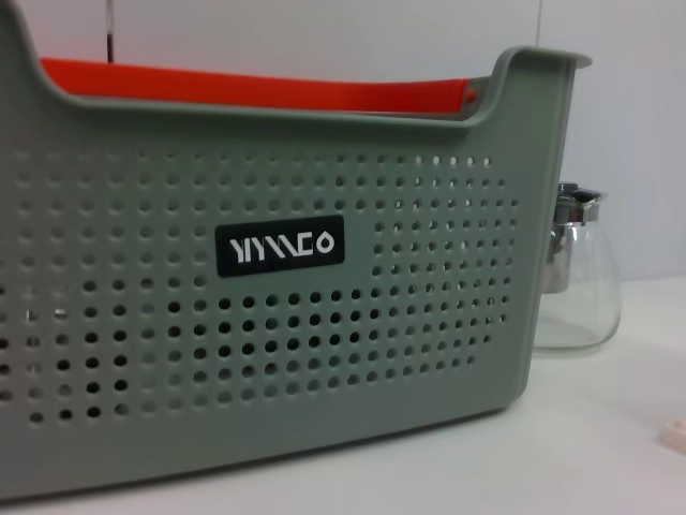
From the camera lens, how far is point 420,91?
501 mm

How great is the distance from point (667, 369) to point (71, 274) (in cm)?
40.5

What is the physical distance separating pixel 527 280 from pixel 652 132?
48.5 centimetres

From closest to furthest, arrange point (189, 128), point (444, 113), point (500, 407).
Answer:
point (189, 128) → point (500, 407) → point (444, 113)

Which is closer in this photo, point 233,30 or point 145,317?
point 145,317

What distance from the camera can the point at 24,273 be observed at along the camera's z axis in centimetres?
23.9

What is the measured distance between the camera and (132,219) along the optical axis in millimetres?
250

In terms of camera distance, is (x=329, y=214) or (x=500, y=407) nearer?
(x=329, y=214)

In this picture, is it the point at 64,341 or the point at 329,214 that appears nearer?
the point at 64,341

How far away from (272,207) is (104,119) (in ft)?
0.239

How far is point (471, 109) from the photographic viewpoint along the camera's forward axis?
454mm

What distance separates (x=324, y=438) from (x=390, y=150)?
5.39 inches

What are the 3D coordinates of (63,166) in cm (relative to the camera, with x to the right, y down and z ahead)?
(-9.8, -3.4, 23.6)

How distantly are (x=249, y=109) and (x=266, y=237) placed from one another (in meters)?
0.053

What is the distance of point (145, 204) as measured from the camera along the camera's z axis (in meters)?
0.250

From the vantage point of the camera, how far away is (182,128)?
0.816 ft

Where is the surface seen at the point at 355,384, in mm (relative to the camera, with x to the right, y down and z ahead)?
(9, 58, 307)

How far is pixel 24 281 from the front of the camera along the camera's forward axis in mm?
240

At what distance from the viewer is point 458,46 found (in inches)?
23.91

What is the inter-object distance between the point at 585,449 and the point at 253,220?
0.689 feet

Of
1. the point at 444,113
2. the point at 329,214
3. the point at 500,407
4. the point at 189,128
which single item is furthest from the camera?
the point at 444,113

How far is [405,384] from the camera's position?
0.322 meters

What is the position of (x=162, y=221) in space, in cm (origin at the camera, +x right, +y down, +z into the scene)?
(-6.8, -1.6, 25.5)
